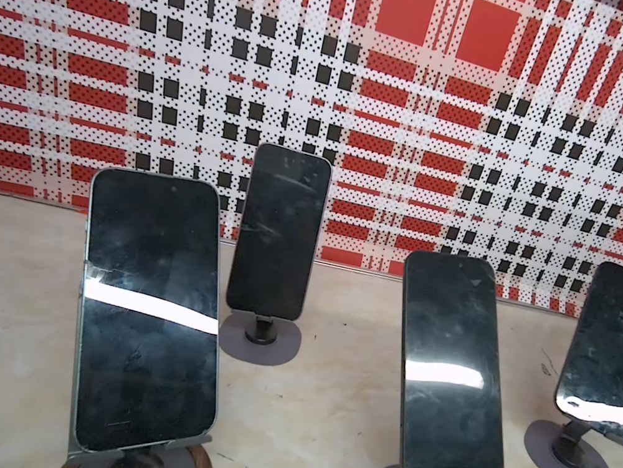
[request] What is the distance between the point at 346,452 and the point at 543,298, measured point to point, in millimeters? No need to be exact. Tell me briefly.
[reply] Estimated: 538 mm.
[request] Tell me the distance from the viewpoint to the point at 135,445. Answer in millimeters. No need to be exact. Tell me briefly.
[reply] I'd estimate 237 mm.
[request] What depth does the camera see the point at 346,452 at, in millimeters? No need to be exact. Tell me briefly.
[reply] The depth is 337 mm.
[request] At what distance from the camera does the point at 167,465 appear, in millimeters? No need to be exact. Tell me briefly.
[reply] The camera is 292 mm from the point at 167,465.
